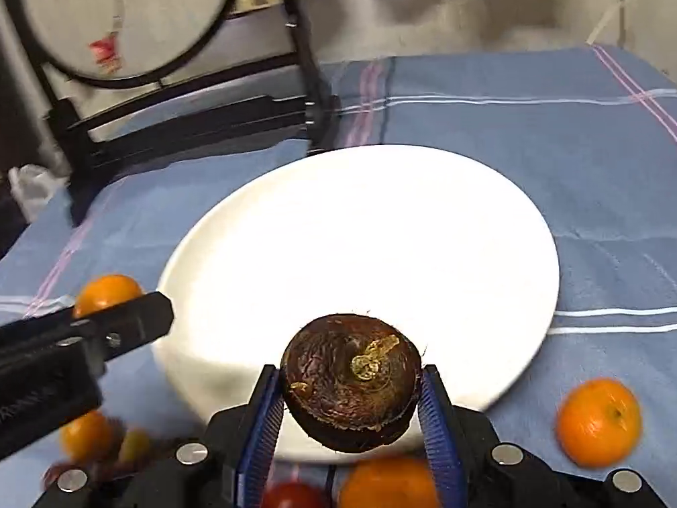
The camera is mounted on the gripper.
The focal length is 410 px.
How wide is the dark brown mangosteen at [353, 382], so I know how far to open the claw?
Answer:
3.8 cm
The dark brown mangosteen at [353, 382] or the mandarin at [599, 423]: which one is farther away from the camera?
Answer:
the mandarin
